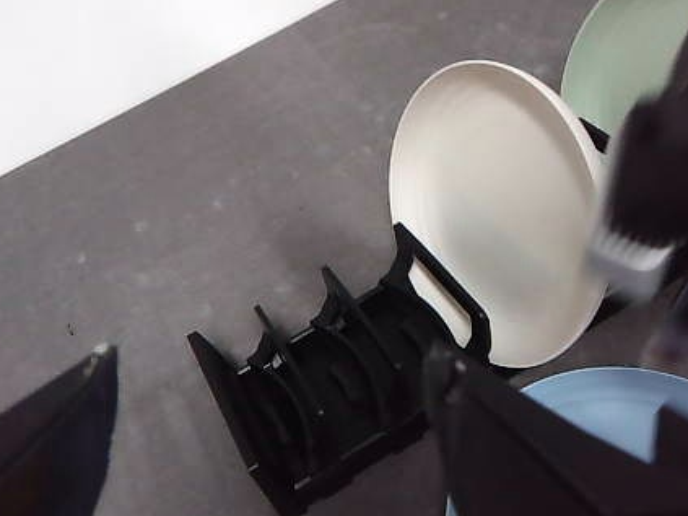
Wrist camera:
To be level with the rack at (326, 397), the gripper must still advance 33.7 centimetres.
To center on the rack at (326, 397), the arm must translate right.
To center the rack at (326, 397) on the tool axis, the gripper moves 3.9 centimetres right and 23.4 centimetres down.
